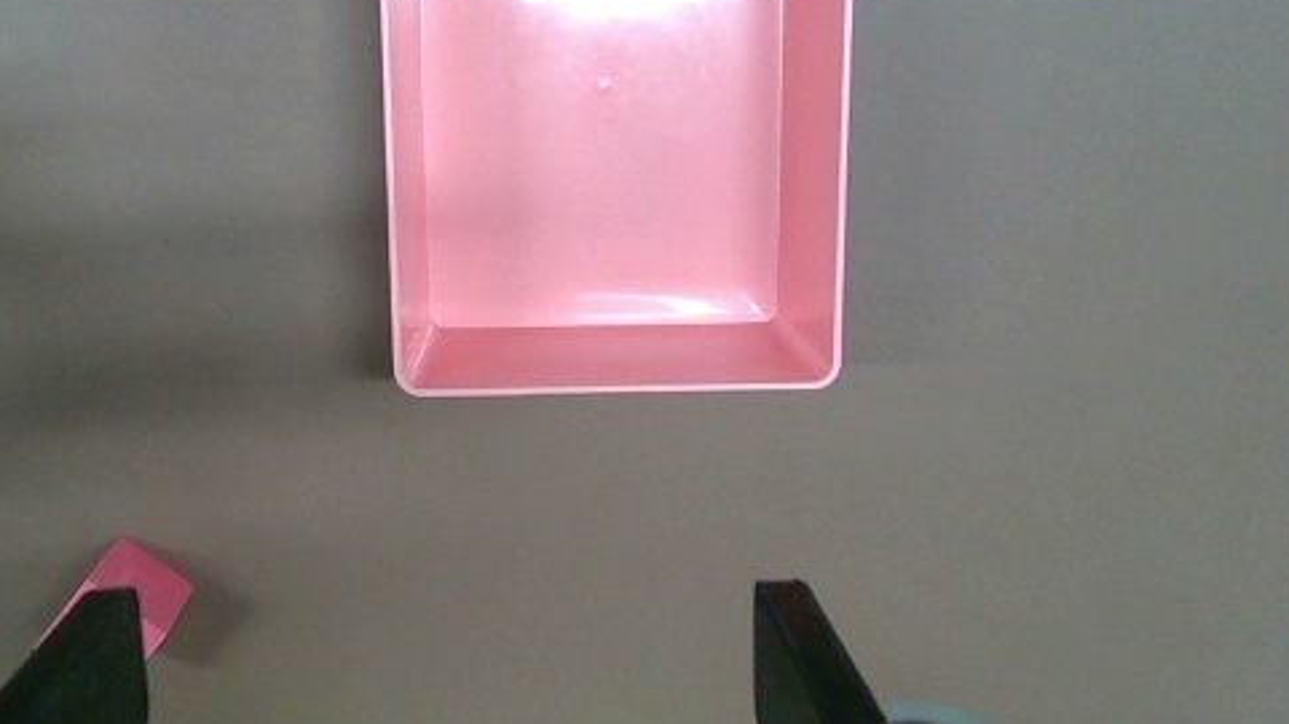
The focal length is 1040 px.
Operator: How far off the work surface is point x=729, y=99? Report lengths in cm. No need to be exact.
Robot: It's 0 centimetres up.
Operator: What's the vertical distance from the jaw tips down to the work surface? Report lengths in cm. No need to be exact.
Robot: The tips are 48 centimetres up.
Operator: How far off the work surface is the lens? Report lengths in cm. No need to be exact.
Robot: The camera is at 64 centimetres.
